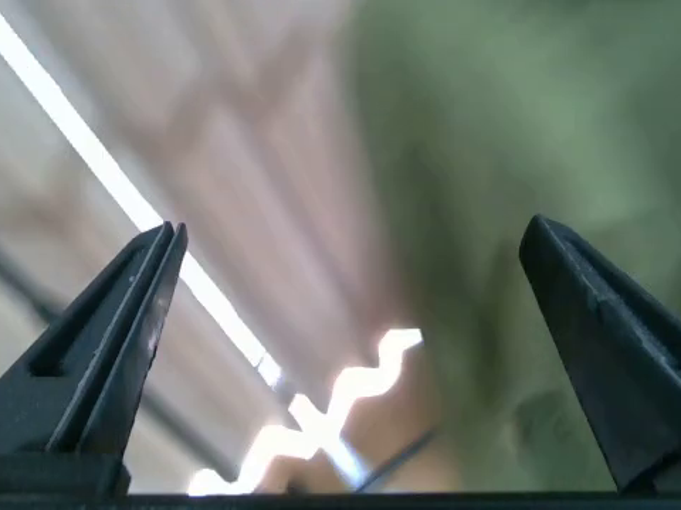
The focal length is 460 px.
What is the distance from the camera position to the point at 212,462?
3.367 feet

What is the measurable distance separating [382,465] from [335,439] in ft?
0.43

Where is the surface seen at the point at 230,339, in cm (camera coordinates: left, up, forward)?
(21.3, -16.4, 88.4)

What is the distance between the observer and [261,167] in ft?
2.42

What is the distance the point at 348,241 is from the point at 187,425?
510mm

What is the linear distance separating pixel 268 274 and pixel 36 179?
0.40m

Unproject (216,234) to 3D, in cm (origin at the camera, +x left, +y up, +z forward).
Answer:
(20.8, 3.5, 76.3)

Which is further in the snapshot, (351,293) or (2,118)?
(351,293)

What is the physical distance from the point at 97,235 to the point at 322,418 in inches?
27.41

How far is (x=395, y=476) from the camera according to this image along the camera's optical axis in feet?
3.35

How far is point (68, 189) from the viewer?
0.63 meters

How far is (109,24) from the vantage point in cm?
55.4

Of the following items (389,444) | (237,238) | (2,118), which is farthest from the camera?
(389,444)

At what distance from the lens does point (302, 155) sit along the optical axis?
75.6 centimetres

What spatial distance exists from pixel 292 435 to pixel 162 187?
27.22 inches

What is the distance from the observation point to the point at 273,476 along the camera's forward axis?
43.51 inches

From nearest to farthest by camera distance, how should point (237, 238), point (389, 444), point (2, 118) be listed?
point (2, 118) < point (237, 238) < point (389, 444)

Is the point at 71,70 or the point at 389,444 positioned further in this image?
the point at 389,444

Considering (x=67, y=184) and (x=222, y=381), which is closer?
(x=67, y=184)

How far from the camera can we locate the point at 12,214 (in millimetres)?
607

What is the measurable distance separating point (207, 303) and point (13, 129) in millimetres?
401

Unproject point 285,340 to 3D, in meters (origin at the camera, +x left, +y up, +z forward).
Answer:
(0.113, -0.177, 0.947)

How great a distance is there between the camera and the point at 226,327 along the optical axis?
0.87 metres
